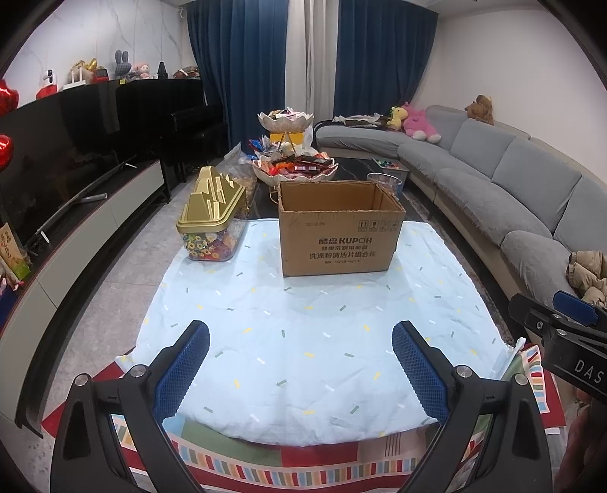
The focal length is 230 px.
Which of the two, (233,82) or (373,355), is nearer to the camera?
(373,355)

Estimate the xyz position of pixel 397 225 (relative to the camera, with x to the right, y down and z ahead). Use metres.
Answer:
(0.184, -0.063, 0.415)

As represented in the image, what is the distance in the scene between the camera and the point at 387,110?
7.622ft

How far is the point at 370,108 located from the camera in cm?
233.5

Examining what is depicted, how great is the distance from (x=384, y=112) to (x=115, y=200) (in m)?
2.892

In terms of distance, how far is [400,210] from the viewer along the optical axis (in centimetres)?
42.1

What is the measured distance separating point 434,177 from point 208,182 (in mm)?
1417

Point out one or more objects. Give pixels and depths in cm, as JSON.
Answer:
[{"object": "blue cloth", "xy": [304, 322], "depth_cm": 39.4}, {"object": "cardboard box", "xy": [342, 235], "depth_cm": 42.1}]

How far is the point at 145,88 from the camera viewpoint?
3.845ft

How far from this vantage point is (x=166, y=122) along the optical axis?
132.0cm

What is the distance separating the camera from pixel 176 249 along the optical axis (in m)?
1.226

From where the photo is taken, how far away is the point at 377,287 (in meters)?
0.461

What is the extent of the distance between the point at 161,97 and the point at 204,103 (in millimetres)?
997

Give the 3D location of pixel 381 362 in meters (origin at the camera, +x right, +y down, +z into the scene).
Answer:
(0.129, 0.166, 0.330)

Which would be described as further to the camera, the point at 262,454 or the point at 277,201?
the point at 277,201

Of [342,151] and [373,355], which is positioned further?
[342,151]

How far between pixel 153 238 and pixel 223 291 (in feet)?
3.978

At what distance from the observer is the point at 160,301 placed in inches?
16.15
